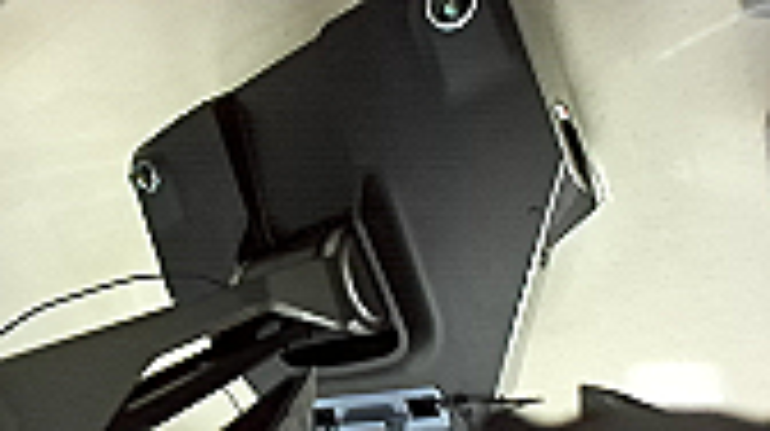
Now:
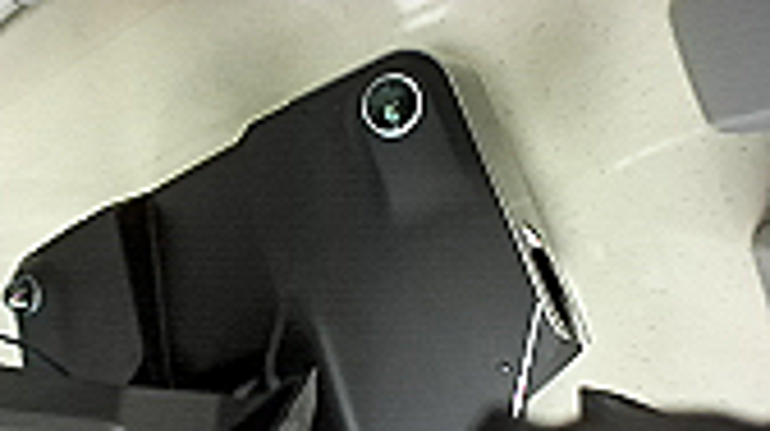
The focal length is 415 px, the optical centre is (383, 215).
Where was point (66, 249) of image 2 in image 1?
[175, 139]
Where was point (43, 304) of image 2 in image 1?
[161, 184]
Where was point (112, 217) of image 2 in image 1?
[210, 111]
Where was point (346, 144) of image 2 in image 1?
[409, 37]
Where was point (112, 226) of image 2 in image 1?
[211, 118]
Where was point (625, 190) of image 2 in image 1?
[655, 77]
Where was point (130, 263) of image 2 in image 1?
[229, 148]
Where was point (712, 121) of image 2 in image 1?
[746, 7]
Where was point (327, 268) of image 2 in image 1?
[395, 142]
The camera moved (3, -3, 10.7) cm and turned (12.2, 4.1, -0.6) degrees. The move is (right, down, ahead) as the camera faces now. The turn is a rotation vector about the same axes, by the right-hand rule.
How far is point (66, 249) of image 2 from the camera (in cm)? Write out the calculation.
Same point in image 1: (175, 139)
Lens distortion: small
Corrected for the turn = (175, 139) rotated by (-12.2, -4.1, 0.6) degrees = (141, 225)
Shift in x = 141 - 66 = 75 px
Pixels from centre = 141 - 383 = -242 px
Depth = (focal length * move right - pixels from centre * move ahead) / shift = (415 * 3 - (-242) * 10.7) / 75 = (1245 - (-2589.4)) / 75 = 3834.4 / 75 = 51.1 cm
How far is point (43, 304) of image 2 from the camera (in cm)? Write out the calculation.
Same point in image 1: (161, 184)
Lens distortion: small
Corrected for the turn = (161, 184) rotated by (-12.2, -4.1, 0.6) degrees = (119, 271)
Shift in x = 119 - 43 = 76 px
Pixels from centre = 119 - 383 = -264 px
Depth = (focal length * move right - pixels from centre * move ahead) / shift = (415 * 3 - (-264) * 10.7) / 76 = (1245 - (-2824.8)) / 76 = 4069.8 / 76 = 53.6 cm
